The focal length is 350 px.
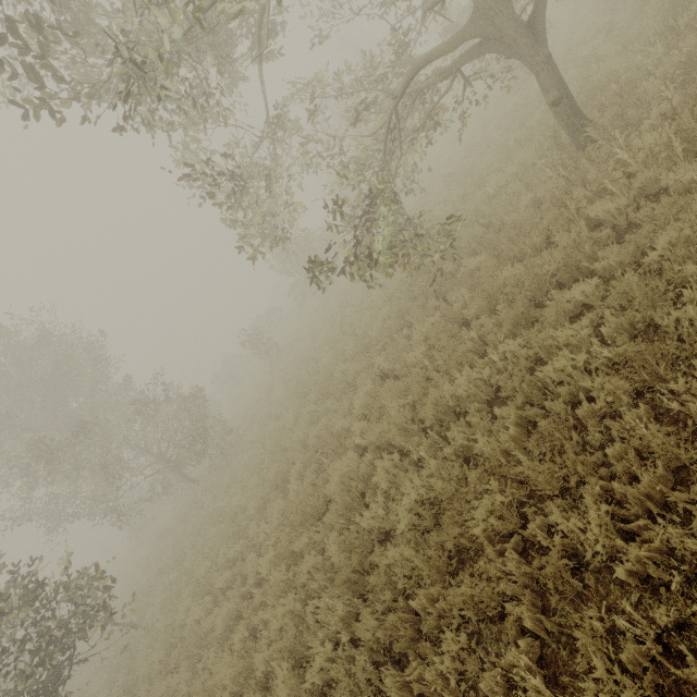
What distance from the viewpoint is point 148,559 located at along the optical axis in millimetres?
19109

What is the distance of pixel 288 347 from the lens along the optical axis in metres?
22.5

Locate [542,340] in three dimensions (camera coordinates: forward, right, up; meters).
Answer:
(4.98, 2.78, 0.12)

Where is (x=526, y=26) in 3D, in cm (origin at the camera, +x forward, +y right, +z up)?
(608, 311, 562)

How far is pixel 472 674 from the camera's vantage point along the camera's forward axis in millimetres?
3400

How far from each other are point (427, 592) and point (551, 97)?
27.1ft

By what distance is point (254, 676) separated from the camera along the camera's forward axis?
5.77 meters

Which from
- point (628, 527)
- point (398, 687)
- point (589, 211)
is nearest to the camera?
point (628, 527)

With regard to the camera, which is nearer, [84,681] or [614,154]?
[614,154]

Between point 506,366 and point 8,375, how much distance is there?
1991cm

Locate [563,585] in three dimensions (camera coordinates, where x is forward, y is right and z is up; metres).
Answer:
(3.29, 2.03, -2.24)

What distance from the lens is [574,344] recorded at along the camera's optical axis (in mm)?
4414

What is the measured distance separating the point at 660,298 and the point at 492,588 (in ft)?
12.2

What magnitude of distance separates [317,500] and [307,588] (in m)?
1.72

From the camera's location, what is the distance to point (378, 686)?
4234 millimetres

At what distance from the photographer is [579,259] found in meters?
5.23

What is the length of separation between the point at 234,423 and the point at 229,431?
461 centimetres

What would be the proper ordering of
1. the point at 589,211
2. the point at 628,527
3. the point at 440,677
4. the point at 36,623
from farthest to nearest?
the point at 36,623, the point at 589,211, the point at 440,677, the point at 628,527

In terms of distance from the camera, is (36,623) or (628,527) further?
(36,623)

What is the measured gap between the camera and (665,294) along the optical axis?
13.5 ft

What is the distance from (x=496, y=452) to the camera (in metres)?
4.45

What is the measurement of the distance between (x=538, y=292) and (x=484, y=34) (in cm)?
478
